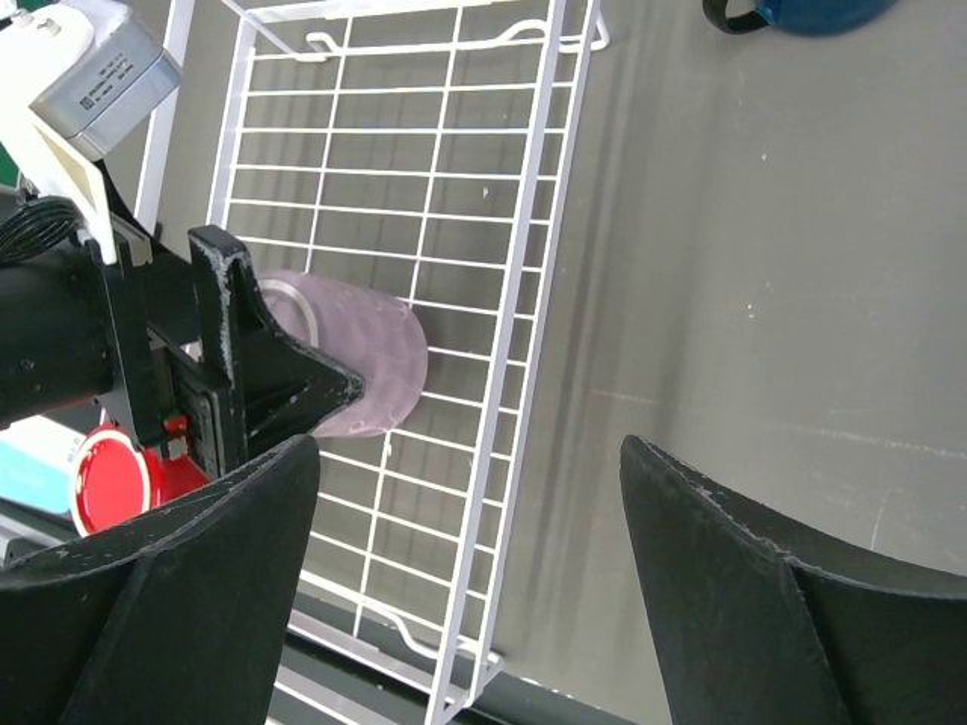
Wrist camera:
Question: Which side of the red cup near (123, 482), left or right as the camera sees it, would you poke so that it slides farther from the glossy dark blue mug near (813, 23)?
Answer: right

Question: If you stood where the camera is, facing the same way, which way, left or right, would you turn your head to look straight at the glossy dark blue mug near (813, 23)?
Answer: right

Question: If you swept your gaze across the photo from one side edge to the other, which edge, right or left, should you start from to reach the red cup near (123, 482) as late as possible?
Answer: right

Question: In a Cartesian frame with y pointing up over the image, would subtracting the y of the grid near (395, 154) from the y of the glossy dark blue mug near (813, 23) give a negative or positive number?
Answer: positive

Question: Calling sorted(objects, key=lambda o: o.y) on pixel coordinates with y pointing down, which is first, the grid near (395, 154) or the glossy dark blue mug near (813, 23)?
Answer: the glossy dark blue mug

